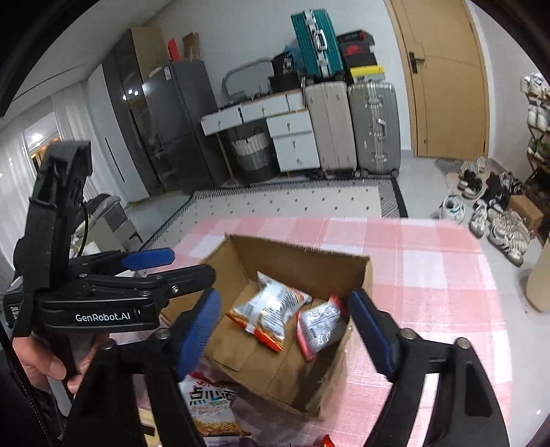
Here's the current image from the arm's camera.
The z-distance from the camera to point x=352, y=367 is 19.6 cm.
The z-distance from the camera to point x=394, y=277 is 27.5 cm.
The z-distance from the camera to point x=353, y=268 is 20.3 cm.
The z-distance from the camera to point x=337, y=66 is 110.9 cm.
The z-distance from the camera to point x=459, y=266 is 24.7 cm.
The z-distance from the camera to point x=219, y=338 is 25.6 cm.
